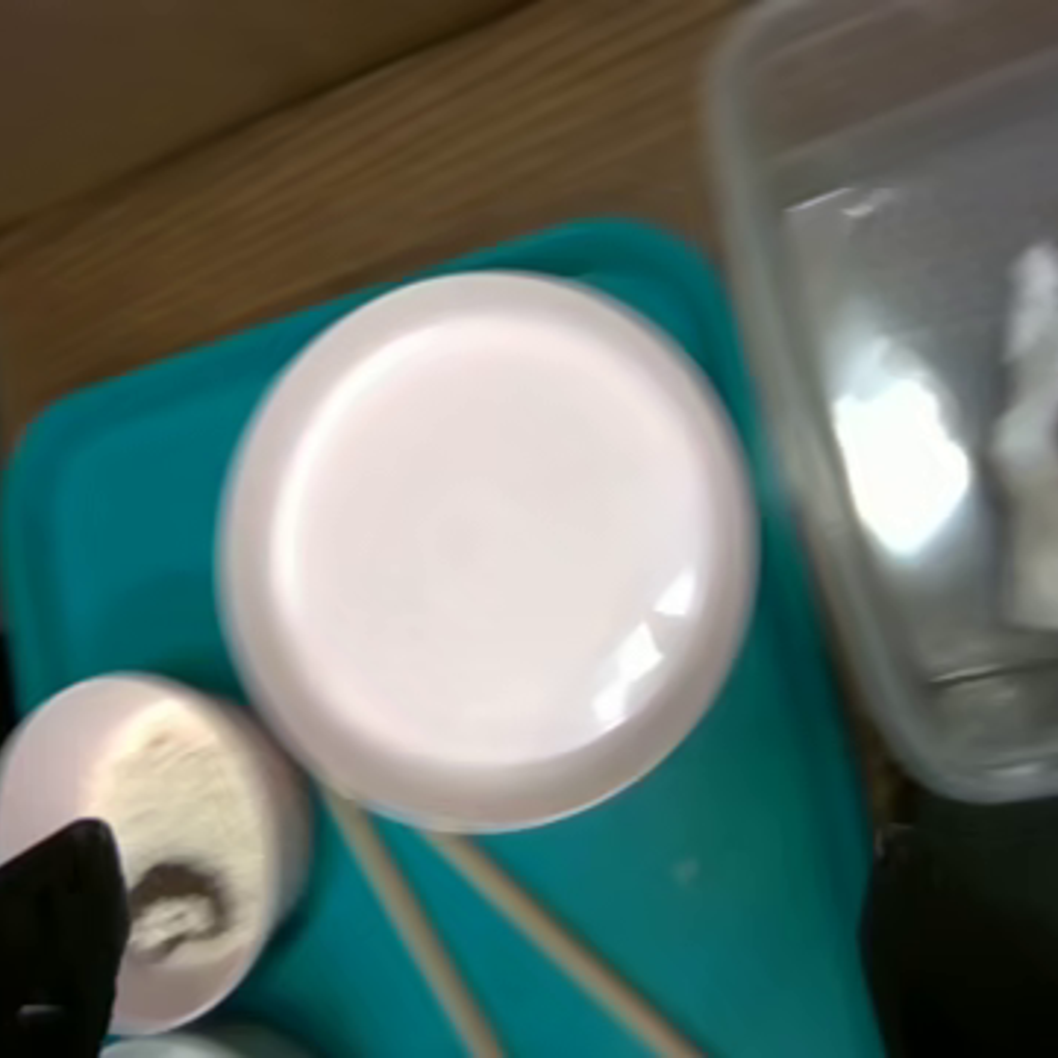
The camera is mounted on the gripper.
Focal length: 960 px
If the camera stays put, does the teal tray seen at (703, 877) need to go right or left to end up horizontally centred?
left

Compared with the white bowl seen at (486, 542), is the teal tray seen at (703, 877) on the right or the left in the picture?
right

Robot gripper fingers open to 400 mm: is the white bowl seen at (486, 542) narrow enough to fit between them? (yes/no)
yes

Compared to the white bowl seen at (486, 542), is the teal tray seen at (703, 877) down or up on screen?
down

